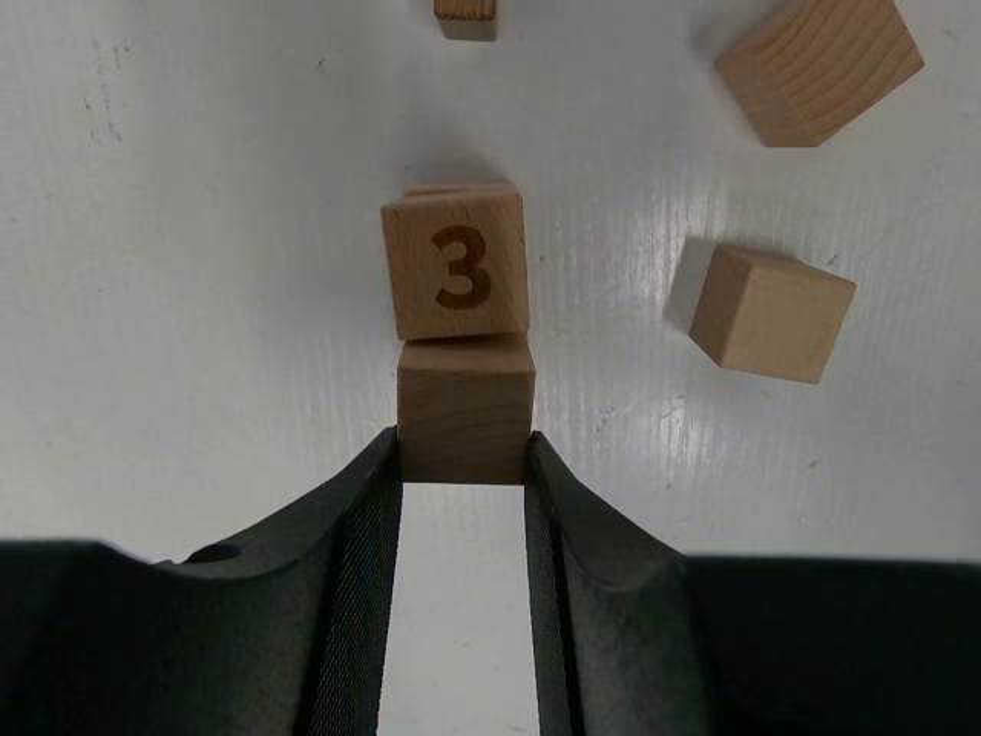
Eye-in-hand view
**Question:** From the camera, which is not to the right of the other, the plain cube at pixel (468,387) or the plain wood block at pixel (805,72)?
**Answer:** the plain cube

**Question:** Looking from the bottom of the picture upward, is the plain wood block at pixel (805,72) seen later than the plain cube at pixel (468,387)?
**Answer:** yes

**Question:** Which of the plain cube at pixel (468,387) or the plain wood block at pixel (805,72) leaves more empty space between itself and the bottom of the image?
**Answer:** the plain wood block

